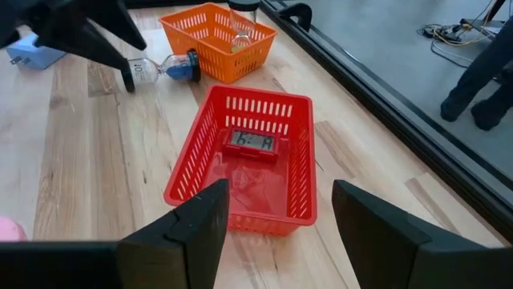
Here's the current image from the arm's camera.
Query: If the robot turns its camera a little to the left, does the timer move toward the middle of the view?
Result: Yes.
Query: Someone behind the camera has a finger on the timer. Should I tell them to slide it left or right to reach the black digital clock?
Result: Right.
